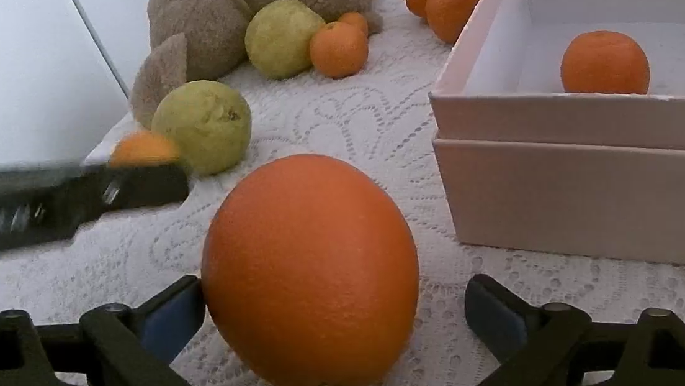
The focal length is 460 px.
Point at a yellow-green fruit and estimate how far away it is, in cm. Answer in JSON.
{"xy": [205, 116], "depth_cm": 25.1}
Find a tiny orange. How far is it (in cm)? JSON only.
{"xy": [340, 49], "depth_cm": 31.1}
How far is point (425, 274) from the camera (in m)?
0.168
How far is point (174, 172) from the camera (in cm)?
17.9
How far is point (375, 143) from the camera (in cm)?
24.6
